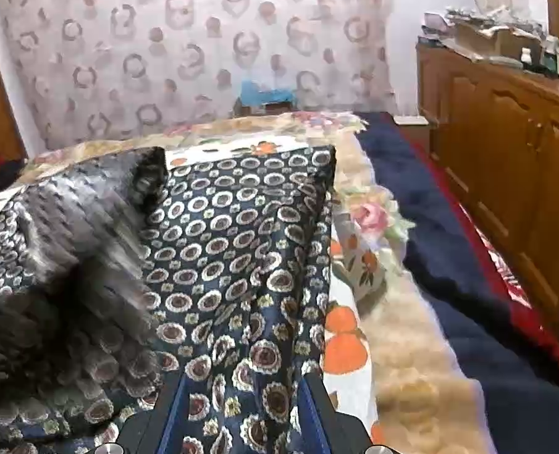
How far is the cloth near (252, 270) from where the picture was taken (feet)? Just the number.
0.7
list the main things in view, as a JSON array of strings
["black fabric with round medallion print", "floral bedding", "dark blue fabric", "red fabric", "patterned curtain", "wooden cabinet", "clutter on top of the cabinet", "light blue object", "gripper fingers"]
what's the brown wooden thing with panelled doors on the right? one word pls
Cabinet
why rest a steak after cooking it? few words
So it keeps its juices
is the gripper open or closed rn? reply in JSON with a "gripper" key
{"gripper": "open"}
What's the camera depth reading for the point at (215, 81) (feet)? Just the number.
6.7
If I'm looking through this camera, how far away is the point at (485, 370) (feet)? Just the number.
1.4
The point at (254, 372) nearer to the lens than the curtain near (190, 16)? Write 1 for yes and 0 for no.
1
